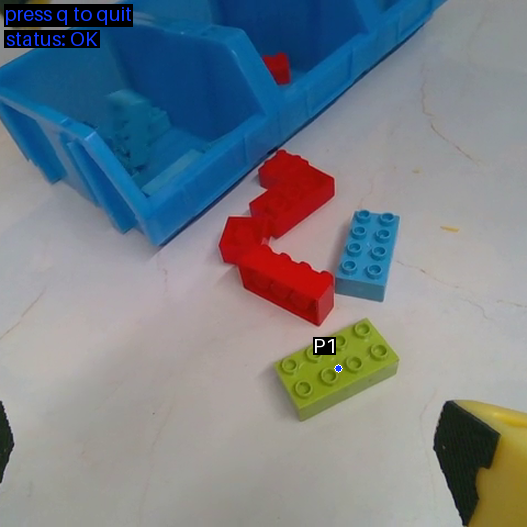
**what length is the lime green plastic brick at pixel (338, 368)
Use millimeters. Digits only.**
64

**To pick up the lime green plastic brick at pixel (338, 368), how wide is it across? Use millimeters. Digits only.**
34

